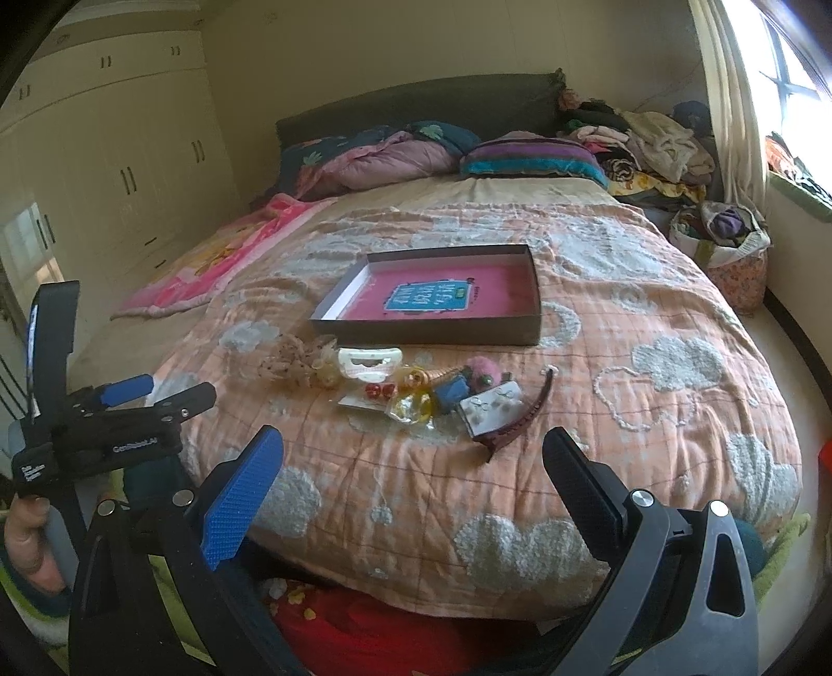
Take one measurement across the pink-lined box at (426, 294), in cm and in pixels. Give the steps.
True size: about 32.2 cm
Opposite edges: (326, 295), (538, 294)
Apparent size = sqrt((538 - 326)^2 + (295 - 294)^2) = 212 px
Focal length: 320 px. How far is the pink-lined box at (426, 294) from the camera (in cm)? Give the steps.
Distance from the camera = focal length * true size / apparent size = 320 * 32.2 / 212 = 48.6 cm
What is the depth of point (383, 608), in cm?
23.9
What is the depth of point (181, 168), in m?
1.841
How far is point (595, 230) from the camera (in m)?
0.619
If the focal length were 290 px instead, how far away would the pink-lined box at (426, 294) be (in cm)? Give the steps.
Distance from the camera = focal length * true size / apparent size = 290 * 32.2 / 212 = 44.0 cm
